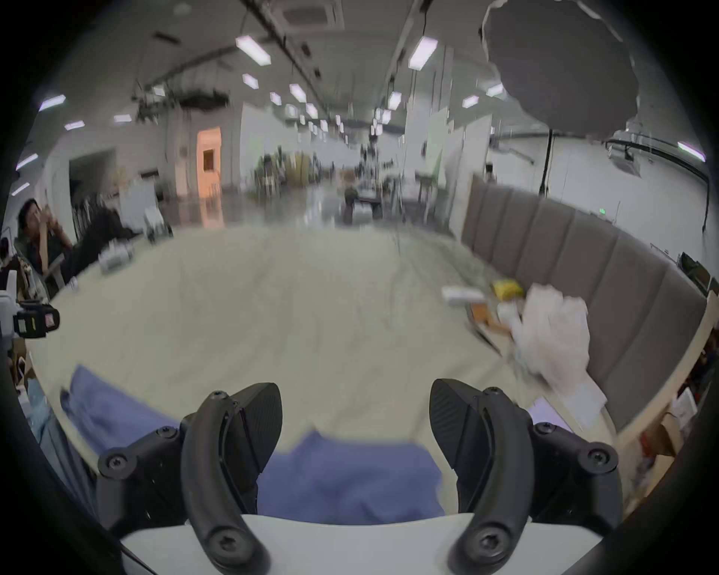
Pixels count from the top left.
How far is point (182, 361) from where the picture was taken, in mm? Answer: Approximately 287 millimeters
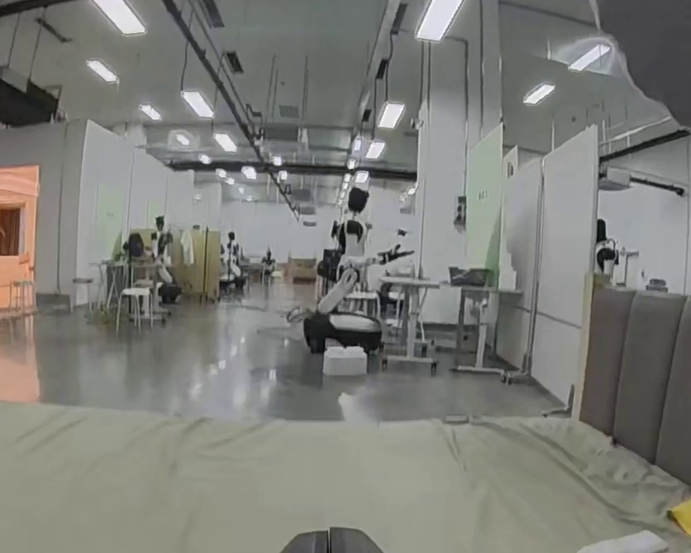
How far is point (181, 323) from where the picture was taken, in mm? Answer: Approximately 5502 millimeters
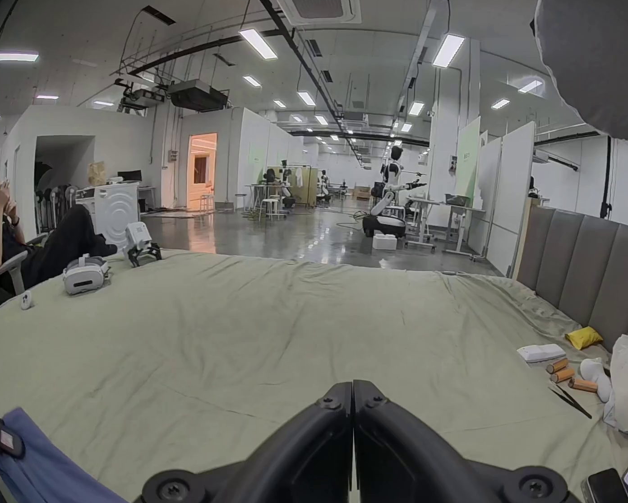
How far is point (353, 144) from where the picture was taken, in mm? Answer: Approximately 6781 millimeters
